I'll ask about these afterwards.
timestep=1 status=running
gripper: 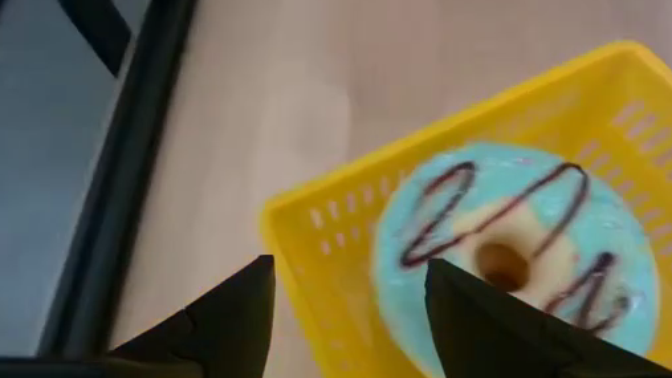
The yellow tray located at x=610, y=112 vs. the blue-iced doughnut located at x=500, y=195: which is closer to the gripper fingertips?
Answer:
The blue-iced doughnut.
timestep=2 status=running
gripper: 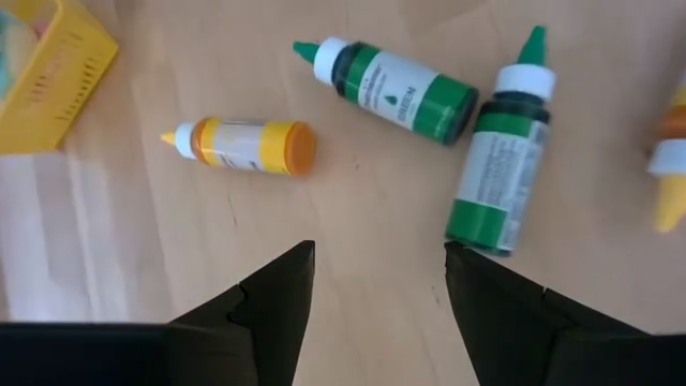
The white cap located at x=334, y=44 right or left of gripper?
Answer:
Left.
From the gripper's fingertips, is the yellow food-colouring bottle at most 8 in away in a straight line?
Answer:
Yep.
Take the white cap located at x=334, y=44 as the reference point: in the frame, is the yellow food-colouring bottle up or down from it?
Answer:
Down.
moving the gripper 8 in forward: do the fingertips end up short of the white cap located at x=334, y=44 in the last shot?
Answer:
Nope.
